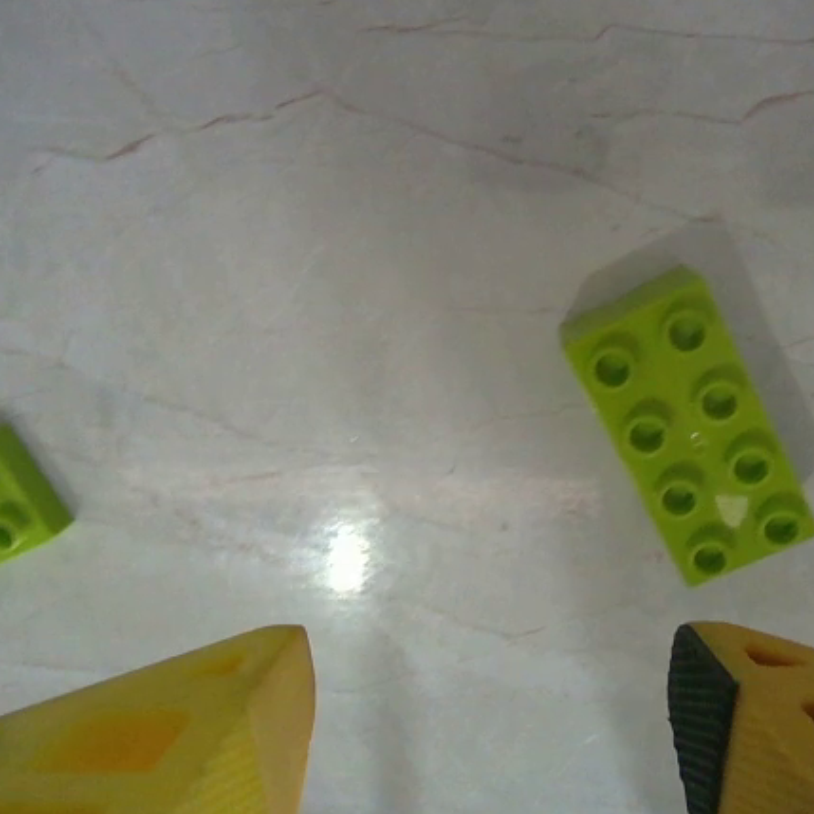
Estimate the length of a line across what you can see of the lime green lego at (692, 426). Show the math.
True size ≈ 3.0 cm
Edges: (622, 459), (756, 396)
Size in pixels = √((756 − 622)² + (459 − 396)²) = 148 px
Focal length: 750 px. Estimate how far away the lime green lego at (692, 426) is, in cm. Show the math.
Distance = focal length × true size / size in pixels = 750 × 3.0 / 148 = 15.2 cm
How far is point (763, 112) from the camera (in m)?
0.15
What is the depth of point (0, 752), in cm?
6.2
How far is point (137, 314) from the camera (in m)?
0.18
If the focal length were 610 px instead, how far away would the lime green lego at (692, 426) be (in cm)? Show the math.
Distance = focal length × true size / size in pixels = 610 × 3.0 / 148 = 12.4 cm
